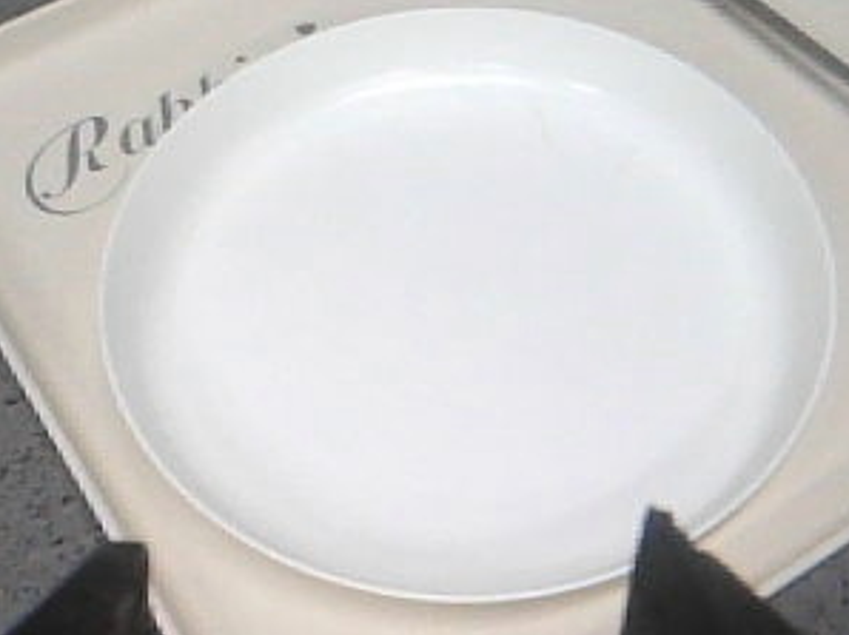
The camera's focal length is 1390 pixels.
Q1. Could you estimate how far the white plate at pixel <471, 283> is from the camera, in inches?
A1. It's 14.5 in away.

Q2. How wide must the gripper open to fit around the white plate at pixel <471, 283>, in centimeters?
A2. Probably around 18.2 cm.

